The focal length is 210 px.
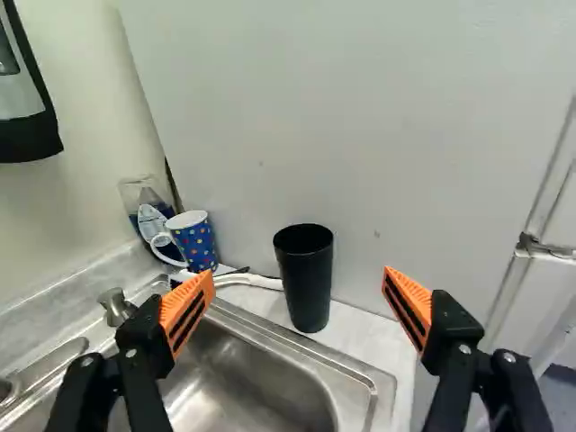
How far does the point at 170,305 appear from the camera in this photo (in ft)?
0.43

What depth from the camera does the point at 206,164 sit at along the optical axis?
1.457 feet

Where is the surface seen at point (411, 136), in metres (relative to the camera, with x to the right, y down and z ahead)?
(0.136, -0.104, 0.252)

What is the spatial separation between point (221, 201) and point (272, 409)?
423 mm

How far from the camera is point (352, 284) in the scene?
388mm

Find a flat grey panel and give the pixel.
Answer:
(405, 136)

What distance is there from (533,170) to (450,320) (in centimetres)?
21.8

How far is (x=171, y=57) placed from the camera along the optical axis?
1.221 ft

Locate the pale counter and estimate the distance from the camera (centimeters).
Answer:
[355, 341], 34.8 centimeters

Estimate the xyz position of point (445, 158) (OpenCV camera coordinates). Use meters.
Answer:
(0.171, -0.075, 0.246)

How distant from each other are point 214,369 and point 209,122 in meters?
0.52

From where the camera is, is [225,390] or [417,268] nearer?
[417,268]

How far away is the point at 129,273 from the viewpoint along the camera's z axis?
0.51 meters

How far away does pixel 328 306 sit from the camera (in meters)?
0.36

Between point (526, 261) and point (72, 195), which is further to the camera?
point (72, 195)

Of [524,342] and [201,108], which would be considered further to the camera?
[201,108]

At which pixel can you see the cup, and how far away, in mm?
[304,288], 317 mm

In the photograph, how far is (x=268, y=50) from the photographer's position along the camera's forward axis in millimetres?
290

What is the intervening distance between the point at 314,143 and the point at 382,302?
0.29 m

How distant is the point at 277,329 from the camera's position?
379 millimetres
